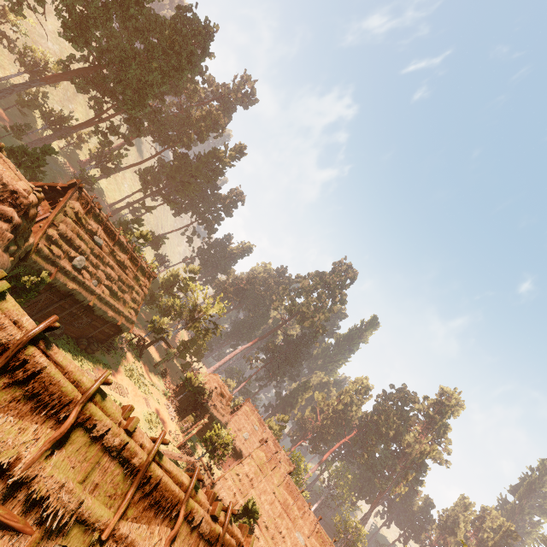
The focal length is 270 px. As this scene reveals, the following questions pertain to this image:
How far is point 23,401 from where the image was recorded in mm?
5219

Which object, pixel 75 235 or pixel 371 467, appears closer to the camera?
pixel 75 235

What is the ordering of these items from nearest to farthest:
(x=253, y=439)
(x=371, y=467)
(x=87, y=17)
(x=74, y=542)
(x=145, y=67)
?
(x=74, y=542) < (x=87, y=17) < (x=145, y=67) < (x=253, y=439) < (x=371, y=467)

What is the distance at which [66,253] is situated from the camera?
1862 cm

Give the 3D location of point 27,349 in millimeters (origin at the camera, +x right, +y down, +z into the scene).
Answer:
(-4783, 1472, 5324)

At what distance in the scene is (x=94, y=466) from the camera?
588 cm

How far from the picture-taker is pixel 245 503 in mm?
19125

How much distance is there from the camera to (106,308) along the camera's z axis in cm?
2283

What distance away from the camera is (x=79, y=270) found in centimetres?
1989

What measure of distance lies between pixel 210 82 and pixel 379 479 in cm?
10627

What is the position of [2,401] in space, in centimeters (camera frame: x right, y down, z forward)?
(-492, 232, 497)

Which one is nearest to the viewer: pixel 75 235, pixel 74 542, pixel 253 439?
pixel 74 542

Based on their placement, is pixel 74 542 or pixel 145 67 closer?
pixel 74 542

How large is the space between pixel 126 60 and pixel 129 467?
1642 inches

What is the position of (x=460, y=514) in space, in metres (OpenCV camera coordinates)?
(53.52, 69.19, 78.38)

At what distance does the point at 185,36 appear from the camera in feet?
118

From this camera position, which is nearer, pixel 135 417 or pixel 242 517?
pixel 135 417

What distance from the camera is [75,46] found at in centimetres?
3011

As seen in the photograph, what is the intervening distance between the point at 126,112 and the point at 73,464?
5013 cm

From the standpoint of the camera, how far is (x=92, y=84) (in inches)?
1446

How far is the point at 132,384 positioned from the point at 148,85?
37814 millimetres

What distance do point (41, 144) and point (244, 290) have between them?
172ft

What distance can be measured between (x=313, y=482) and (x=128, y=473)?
89382 mm
